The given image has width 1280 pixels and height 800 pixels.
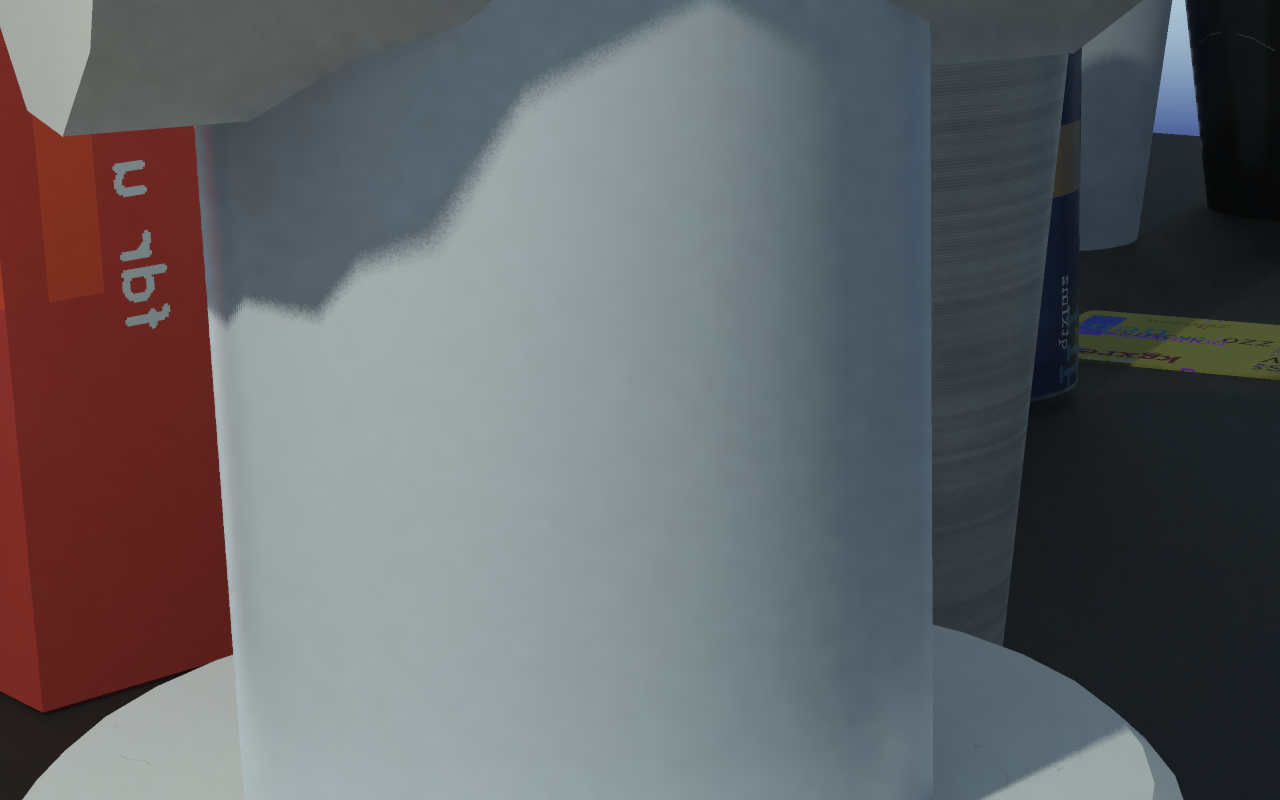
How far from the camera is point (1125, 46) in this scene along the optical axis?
764 mm

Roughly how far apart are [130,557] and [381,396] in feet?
0.61

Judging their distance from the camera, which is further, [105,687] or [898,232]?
[105,687]

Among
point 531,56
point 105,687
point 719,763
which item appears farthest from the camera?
point 105,687

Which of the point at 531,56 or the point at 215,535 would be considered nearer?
the point at 531,56

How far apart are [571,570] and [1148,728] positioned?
0.576 feet

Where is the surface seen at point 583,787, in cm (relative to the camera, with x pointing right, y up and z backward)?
(-0.6, -4.0, -26.8)

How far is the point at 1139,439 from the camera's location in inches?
22.66

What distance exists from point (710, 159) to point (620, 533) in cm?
3.9

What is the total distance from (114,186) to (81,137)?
0.033ft

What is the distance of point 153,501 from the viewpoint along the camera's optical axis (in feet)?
1.44

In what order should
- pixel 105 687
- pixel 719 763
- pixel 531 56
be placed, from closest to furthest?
pixel 531 56, pixel 719 763, pixel 105 687

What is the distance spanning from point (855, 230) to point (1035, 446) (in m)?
0.32

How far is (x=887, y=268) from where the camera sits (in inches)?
10.77

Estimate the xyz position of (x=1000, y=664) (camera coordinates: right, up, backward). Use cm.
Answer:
(4.7, -3.5, -34.0)

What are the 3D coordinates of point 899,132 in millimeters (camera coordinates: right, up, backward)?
(27, 28, -273)

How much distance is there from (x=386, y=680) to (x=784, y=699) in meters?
0.04

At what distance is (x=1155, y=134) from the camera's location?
100.0cm

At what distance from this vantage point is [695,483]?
262mm

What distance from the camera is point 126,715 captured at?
332 millimetres

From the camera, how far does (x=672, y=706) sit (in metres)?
0.27

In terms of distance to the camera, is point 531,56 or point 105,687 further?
point 105,687

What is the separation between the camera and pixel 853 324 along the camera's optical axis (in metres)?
0.27
